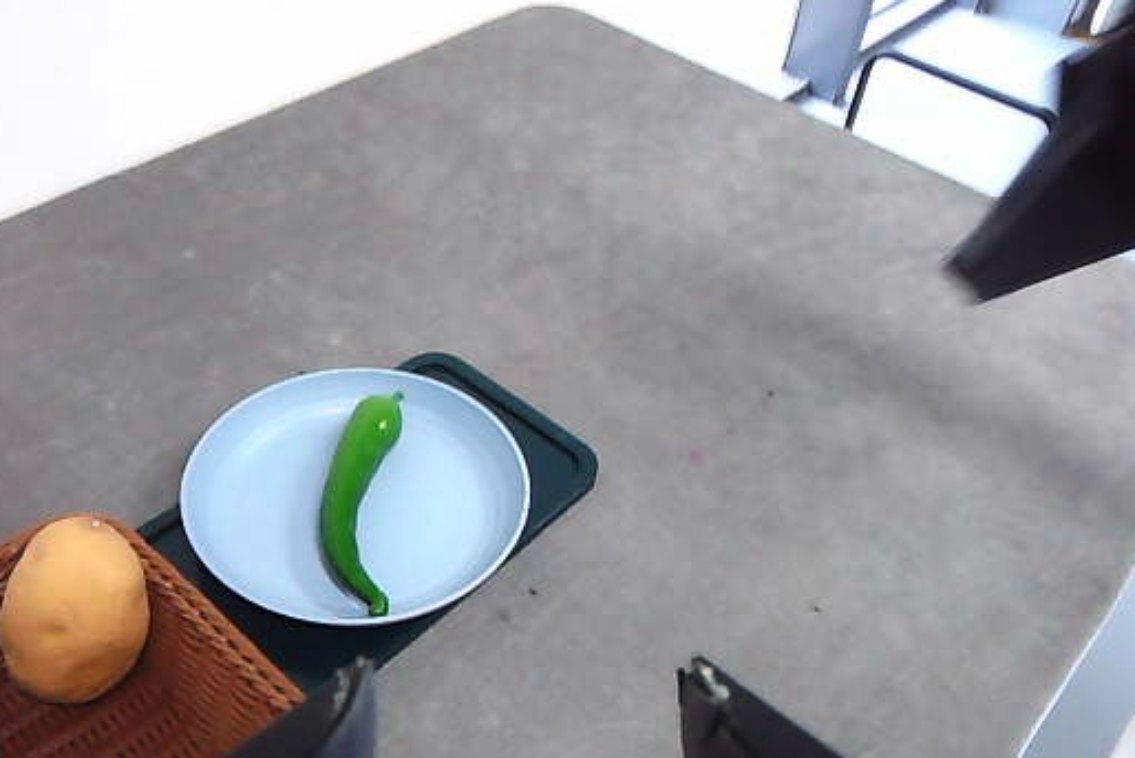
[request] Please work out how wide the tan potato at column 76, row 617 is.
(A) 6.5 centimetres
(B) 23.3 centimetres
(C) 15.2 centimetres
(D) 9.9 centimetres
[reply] A
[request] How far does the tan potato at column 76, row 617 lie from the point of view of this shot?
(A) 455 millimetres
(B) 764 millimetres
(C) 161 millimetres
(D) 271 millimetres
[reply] A
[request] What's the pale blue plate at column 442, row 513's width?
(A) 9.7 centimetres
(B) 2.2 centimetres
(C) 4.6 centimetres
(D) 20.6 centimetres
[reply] D
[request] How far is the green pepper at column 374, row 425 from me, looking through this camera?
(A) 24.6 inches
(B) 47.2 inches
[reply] A
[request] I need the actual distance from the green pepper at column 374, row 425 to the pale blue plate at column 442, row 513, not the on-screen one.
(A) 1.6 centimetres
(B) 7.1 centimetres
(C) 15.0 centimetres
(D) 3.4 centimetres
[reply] B
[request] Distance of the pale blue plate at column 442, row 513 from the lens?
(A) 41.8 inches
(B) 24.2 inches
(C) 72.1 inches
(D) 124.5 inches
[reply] B
